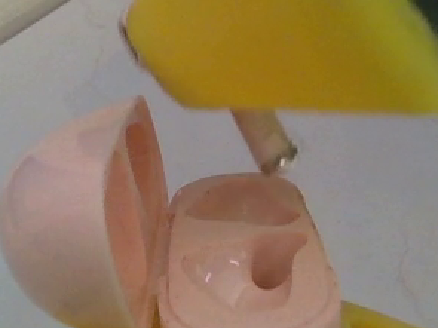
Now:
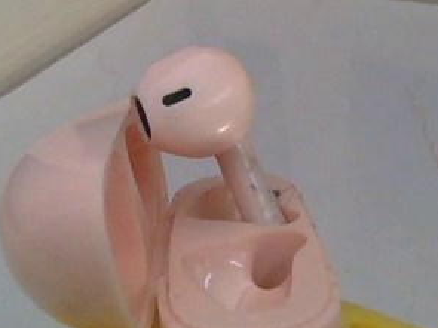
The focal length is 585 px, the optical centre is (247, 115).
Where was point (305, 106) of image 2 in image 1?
hidden
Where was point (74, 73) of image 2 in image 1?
[62, 28]
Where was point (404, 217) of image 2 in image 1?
[395, 166]
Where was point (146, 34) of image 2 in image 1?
out of view
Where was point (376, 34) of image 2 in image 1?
out of view
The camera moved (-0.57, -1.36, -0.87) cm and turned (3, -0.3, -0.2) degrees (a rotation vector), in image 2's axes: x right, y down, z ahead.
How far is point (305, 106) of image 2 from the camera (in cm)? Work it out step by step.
Match in image 1: hidden, so can't triangulate
Depth by eye ≈ 50.8 cm
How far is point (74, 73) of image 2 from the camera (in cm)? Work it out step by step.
Match in image 1: (62, 28)
Lens distortion: small
Corrected for the turn = (62, 28) rotated by (-3, 0.3, 0.2) degrees = (67, 59)
Shift in y = 59 - 73 = -14 px
Pixels from centre = 59 - 115 = -56 px
Depth = (focal length × move down - pixels from centre × move ahead) / shift = (585 × (-1.36) - (-56) × (-0.87)) / (-14) = (-795.6 - 48.72) / (-14) = -844.32 / (-14) = 60.3 cm
